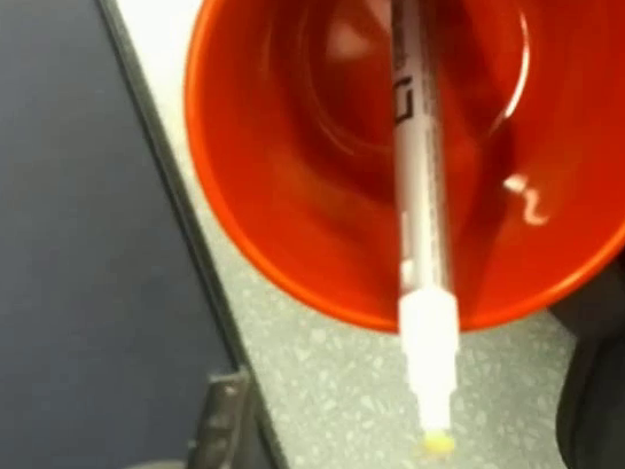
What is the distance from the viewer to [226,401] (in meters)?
0.142

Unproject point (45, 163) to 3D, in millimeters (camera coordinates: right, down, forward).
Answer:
(-76, -20, 243)

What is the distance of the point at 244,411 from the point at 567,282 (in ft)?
0.211

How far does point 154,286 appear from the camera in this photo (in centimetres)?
25.5

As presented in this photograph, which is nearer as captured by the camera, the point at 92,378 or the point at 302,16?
the point at 302,16

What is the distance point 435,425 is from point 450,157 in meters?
0.093

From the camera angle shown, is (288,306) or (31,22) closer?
(31,22)

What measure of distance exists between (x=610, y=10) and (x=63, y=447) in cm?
21.0

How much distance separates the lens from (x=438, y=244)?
0.537ft

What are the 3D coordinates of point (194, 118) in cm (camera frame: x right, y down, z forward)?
(-2.1, -2.1, 15.4)

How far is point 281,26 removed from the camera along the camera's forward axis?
198 mm

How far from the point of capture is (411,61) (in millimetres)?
183

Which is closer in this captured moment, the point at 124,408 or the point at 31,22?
the point at 31,22

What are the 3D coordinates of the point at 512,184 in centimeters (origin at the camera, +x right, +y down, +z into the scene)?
(4.7, -1.2, 20.2)

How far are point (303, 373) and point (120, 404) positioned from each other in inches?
2.35

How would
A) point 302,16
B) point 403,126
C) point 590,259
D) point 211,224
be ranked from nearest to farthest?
point 590,259, point 403,126, point 302,16, point 211,224

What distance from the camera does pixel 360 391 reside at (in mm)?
271

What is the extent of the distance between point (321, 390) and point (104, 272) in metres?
0.079

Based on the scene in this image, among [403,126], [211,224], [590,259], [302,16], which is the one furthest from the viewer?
[211,224]

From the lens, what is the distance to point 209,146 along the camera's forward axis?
0.520 ft

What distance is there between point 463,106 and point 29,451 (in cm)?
17.6

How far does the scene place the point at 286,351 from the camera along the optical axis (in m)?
0.268

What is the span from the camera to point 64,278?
0.254 m
